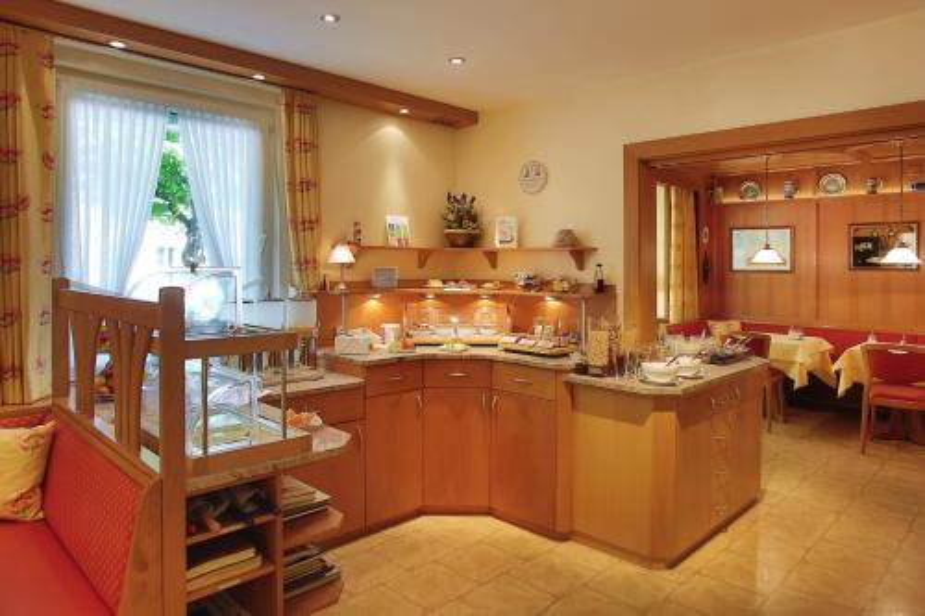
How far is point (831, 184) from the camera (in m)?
6.680
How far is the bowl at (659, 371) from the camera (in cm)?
328.9
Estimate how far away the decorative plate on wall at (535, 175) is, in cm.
459.4
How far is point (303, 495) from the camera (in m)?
2.139
